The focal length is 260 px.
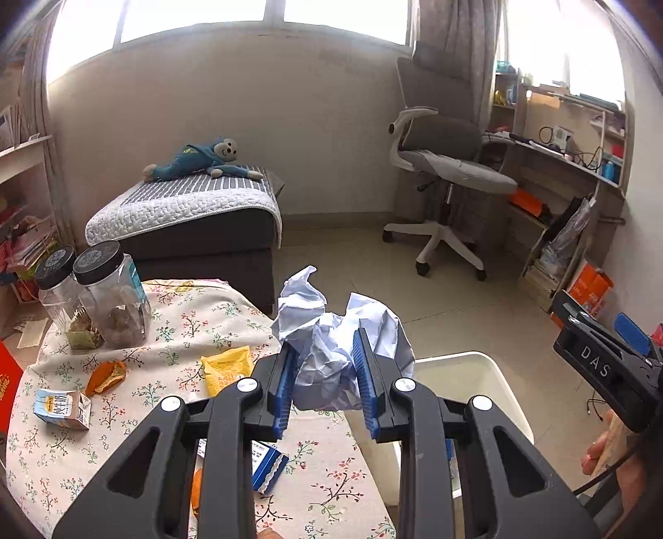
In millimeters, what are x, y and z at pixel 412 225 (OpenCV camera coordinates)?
(436, -249, 1238)

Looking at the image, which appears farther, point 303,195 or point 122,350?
point 303,195

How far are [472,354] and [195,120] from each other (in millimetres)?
1258

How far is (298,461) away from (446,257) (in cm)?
120.9

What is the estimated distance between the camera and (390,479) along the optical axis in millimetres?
244

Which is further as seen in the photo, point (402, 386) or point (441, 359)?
point (441, 359)

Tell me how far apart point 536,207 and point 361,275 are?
42.59 inches

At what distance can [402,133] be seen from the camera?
1013mm

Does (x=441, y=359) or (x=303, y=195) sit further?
(x=303, y=195)

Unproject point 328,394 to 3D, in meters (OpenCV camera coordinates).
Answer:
(0.001, 0.054, 0.106)

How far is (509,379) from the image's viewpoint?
60.3cm

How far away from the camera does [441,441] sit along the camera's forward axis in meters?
0.051

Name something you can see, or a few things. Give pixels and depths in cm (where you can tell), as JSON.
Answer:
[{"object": "floral-cloth table", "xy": [124, 435]}, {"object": "milk carton", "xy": [62, 408]}, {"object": "crumpled paper wad", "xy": [337, 344], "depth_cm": 11.5}, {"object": "white bin", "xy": [468, 373], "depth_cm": 37.5}, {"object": "yellow packet", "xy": [227, 368], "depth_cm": 31.3}]

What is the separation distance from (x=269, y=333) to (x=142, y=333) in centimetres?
21.9

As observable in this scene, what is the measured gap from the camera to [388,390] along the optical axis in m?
0.077

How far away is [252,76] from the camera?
0.837 meters

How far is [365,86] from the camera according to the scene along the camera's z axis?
994 millimetres

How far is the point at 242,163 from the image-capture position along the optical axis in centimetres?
105.6
